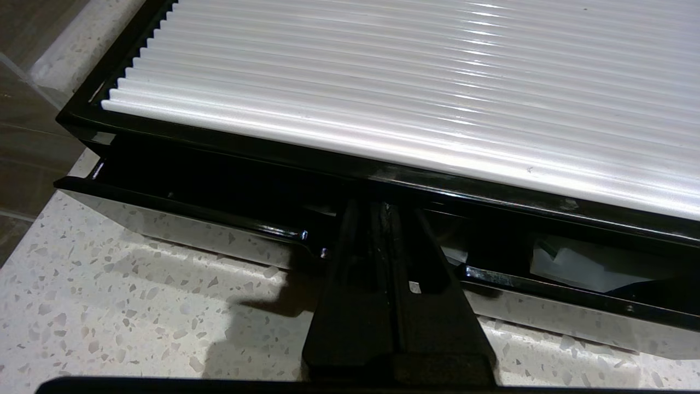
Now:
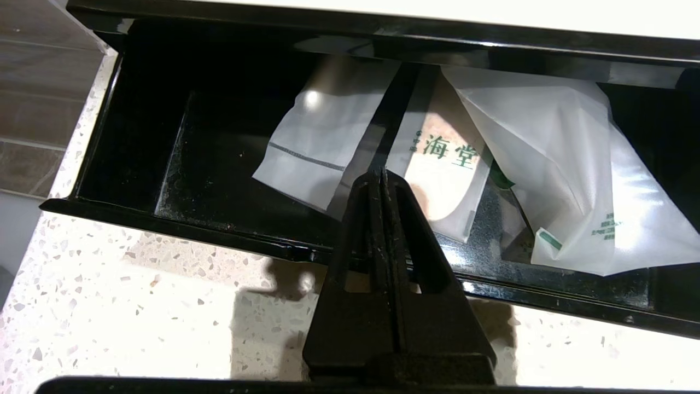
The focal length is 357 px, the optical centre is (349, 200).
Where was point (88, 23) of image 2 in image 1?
[69, 131]
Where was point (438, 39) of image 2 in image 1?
[430, 189]
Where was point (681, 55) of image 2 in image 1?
[661, 229]
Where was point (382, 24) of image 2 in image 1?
[374, 169]
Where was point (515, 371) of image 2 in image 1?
out of view
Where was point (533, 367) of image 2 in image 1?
out of view
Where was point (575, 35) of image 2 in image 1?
[562, 199]
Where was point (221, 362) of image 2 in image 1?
out of view
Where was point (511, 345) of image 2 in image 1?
out of view
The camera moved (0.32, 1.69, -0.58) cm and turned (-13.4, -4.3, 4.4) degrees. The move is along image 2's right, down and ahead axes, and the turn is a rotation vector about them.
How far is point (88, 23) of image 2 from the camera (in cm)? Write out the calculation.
Match in image 1: (69, 131)
Lens distortion: small
Without the rotation = (69, 131) rotated by (13.4, 4.3, -4.4) degrees = (86, 67)
Parallax in y = 67 - 23 = 44 px
Pixels from centre = 67 - 200 = -133 px
Depth = (focal length * move down - pixels from centre * move ahead) / parallax = (357 * 1.69 - (-133) * (-0.58)) / 44 = (603.33 - 77.14) / 44 = 526.19 / 44 = 12.0 cm
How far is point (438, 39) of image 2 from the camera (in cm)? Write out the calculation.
Match in image 1: (430, 189)
Lens distortion: small
Without the rotation = (430, 189) rotated by (13.4, 4.3, -4.4) degrees = (458, 94)
Parallax in y = 94 - 39 = 55 px
Pixels from centre = 94 - 200 = -106 px
Depth = (focal length * move down - pixels from centre * move ahead) / parallax = (357 * 1.69 - (-106) * (-0.58)) / 55 = (603.33 - 61.48) / 55 = 541.85 / 55 = 9.9 cm
